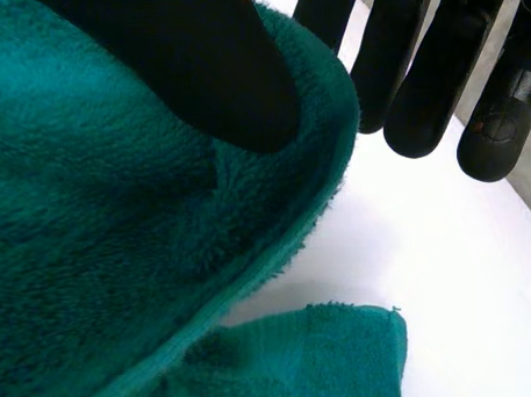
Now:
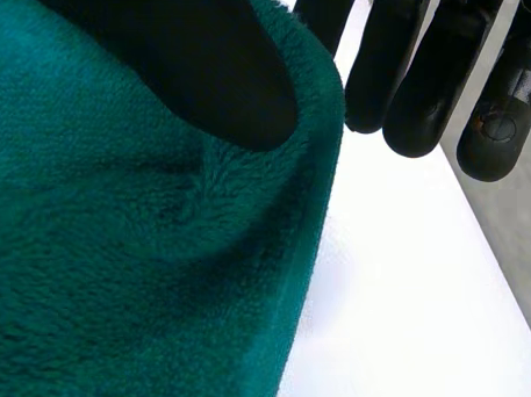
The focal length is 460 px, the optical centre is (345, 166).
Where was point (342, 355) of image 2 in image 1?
[431, 359]
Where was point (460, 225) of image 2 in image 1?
[500, 192]
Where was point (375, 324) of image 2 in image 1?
[453, 316]
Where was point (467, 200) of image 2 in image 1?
hidden
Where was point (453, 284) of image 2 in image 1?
[512, 255]
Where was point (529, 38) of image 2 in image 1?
on the gripper
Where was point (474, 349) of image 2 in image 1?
out of view
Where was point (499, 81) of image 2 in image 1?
on the gripper
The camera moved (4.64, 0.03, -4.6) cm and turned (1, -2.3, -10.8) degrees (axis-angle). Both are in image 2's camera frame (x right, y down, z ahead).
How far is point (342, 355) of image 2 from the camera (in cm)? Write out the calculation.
Same point in image 1: (431, 359)
Lens distortion: small
Without the rotation = (431, 359) rotated by (-1, 2.3, 10.8) degrees = (412, 384)
Parallax in x = 412 - 342 = 70 px
Pixels from centre = 412 - 345 = 67 px
Depth = (focal length * move right - pixels from centre * move ahead) / parallax = (460 * 4.64 - 67 * (-4.6)) / 70 = (2134.4 - (-308.2)) / 70 = 2442.6 / 70 = 34.9 cm
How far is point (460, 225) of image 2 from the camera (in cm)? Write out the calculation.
Same point in image 1: (500, 192)
Lens distortion: small
Without the rotation = (500, 192) rotated by (-1, 2.3, 10.8) degrees = (512, 231)
Parallax in x = 512 - 460 = 52 px
Pixels from centre = 512 - 345 = 167 px
Depth = (focal length * move right - pixels from centre * move ahead) / parallax = (460 * 4.64 - 167 * (-4.6)) / 52 = (2134.4 - (-768.2)) / 52 = 2902.6 / 52 = 55.8 cm
